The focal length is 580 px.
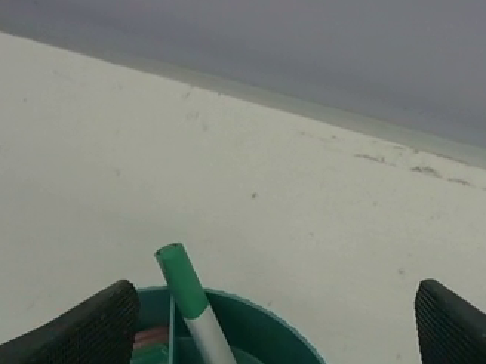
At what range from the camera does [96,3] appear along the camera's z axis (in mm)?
433

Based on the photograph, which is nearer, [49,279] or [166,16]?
[49,279]

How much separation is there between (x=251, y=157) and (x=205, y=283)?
0.10 metres

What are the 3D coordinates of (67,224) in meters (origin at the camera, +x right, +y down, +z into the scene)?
(-0.106, 0.026, 0.364)

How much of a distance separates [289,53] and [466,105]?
0.433 feet

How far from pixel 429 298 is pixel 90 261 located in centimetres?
26.1

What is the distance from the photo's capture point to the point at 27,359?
0.307 feet

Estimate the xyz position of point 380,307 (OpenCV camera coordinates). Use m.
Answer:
(0.084, 0.077, 0.344)

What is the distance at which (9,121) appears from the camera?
1.318 feet

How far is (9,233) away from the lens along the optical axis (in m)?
0.36

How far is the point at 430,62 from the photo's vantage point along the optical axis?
0.39 metres

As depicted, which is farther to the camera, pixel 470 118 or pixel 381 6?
pixel 470 118

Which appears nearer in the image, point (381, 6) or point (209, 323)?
point (209, 323)

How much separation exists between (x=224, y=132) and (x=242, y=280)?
0.363 feet

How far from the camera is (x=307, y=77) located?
0.43 m

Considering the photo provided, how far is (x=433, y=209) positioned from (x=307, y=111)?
0.377 feet

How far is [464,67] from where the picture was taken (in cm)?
37.9

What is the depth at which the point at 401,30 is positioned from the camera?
37.1cm

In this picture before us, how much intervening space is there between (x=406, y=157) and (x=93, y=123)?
0.22m

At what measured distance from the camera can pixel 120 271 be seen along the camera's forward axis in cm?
34.9

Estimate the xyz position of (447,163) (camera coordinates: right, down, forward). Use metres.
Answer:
(0.146, -0.013, 0.404)

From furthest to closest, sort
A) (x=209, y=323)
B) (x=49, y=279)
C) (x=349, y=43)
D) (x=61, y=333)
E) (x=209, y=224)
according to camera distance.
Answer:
1. (x=349, y=43)
2. (x=209, y=224)
3. (x=49, y=279)
4. (x=209, y=323)
5. (x=61, y=333)

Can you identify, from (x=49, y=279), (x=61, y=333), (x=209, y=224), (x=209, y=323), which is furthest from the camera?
(x=209, y=224)
